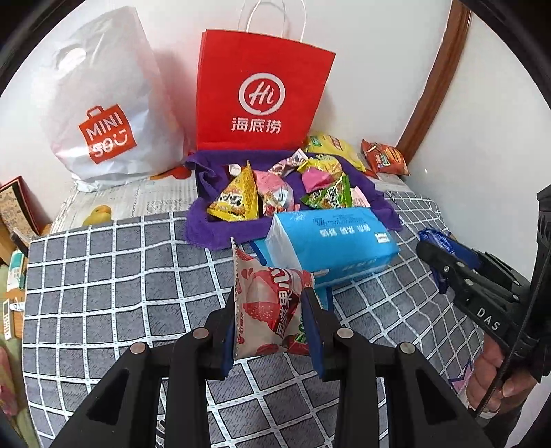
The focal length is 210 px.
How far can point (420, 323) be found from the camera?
0.743ft

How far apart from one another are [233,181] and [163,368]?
265 mm

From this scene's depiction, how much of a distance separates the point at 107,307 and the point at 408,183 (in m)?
0.895

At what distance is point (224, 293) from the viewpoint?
22.1 centimetres

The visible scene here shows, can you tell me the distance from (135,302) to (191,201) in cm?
18.1

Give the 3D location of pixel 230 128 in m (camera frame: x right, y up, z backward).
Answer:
(-0.077, 0.208, -0.352)

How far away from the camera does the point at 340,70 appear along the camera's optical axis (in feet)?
1.248

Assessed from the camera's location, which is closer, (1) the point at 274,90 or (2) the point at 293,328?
(2) the point at 293,328

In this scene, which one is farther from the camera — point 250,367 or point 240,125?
point 240,125

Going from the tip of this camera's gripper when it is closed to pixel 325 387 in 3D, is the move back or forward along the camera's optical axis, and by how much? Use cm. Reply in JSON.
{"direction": "forward", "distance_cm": 3.2}

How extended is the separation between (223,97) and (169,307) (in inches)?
13.15

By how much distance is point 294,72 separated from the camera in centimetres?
28.5

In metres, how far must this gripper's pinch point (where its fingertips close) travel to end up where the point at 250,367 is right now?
0.097

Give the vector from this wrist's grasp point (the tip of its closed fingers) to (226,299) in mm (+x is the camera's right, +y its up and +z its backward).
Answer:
(-48, -29, -86)

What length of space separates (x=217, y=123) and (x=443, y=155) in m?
0.692

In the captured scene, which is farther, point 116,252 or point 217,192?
point 217,192

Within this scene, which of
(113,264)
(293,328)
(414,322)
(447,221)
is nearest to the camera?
(293,328)

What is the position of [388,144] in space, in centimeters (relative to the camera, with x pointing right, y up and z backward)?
(42.1, 34.3, -61.8)

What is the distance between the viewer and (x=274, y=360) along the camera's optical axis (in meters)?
0.181

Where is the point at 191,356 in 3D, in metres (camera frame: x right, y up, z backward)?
(-0.027, -0.040, -0.061)

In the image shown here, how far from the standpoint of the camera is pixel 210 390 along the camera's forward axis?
148mm

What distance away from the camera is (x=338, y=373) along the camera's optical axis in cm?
6.1

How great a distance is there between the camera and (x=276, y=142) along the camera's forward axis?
0.399 metres

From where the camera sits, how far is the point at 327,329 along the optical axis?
3.08 inches

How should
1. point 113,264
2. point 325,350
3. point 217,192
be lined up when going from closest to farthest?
point 325,350 → point 113,264 → point 217,192

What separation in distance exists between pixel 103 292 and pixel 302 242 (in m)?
0.236

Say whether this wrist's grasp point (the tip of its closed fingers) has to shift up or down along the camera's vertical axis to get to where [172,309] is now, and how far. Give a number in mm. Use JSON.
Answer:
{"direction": "down", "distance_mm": 38}
